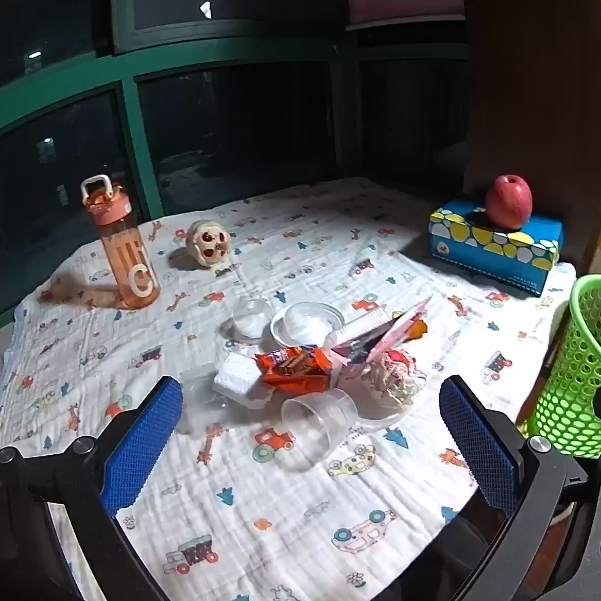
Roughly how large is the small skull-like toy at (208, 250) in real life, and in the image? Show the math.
True size ≈ 8.6 cm
Opposite edges: (208, 220), (208, 267)
Size in pixels = 267 - 220 = 47 px
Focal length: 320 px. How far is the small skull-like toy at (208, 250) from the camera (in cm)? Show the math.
Depth = focal length * true size / size in pixels = 320 * 8.6 / 47 = 58.6 cm
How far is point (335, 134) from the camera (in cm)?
90.0
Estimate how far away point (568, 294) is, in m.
0.388
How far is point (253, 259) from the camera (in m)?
0.597
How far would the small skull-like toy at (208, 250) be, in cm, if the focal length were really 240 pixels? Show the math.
Depth = focal length * true size / size in pixels = 240 * 8.6 / 47 = 43.9 cm
